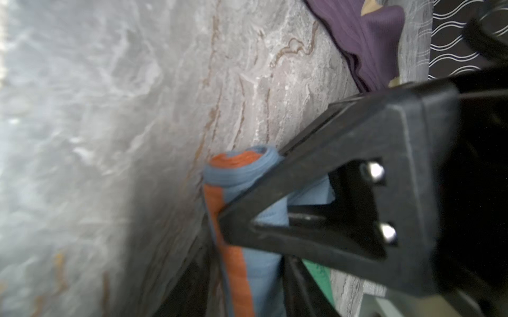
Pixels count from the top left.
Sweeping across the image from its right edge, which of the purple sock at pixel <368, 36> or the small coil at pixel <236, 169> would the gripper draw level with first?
The purple sock.
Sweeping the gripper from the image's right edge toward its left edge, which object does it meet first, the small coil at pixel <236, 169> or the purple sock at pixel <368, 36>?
The purple sock.
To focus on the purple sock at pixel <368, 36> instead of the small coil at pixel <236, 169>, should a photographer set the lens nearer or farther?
Farther.
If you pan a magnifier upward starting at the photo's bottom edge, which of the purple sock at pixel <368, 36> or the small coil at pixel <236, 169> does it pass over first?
The small coil.
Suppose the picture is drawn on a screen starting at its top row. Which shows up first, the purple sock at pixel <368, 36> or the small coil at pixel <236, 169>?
The purple sock.
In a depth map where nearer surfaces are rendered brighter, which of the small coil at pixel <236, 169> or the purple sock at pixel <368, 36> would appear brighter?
The small coil.
